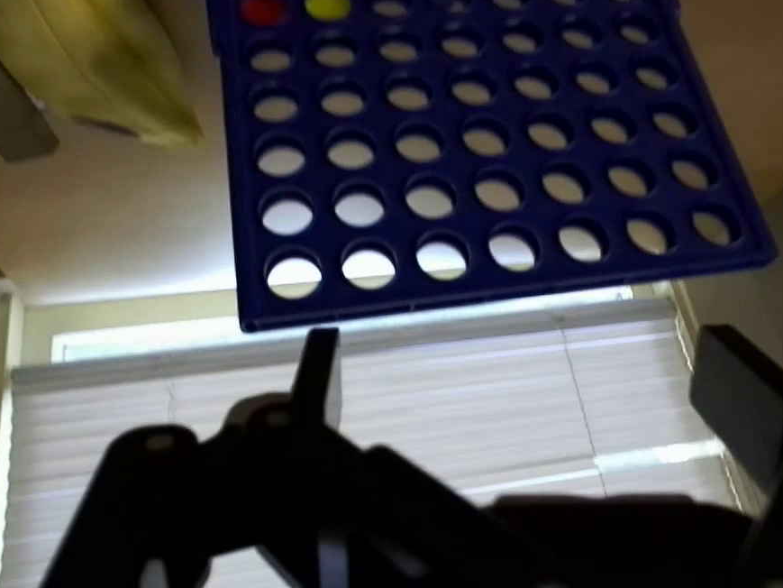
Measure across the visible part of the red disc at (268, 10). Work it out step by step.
True span ~ 2.4 cm
Edge pixels: (241, 10), (285, 10)
Apparent span = 285 - 241 = 44 px
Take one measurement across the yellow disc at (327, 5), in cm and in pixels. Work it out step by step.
True span ~ 2.5 cm
Edge pixels: (305, 5), (350, 5)
Apparent span = 350 - 305 = 45 px
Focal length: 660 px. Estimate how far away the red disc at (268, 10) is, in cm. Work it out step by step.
Depth = focal length * true span / apparent span = 660 * 2.4 / 44 = 36.0 cm
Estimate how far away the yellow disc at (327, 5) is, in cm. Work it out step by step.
Depth = focal length * true span / apparent span = 660 * 2.5 / 45 = 36.7 cm
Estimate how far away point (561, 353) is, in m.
0.886
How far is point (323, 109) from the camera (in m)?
0.338
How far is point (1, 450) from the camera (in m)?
0.728
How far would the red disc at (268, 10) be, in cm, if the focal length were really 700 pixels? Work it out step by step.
Depth = focal length * true span / apparent span = 700 * 2.4 / 44 = 38.2 cm
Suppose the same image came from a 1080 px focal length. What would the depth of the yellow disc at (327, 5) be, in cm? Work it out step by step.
Depth = focal length * true span / apparent span = 1080 * 2.5 / 45 = 60.0 cm
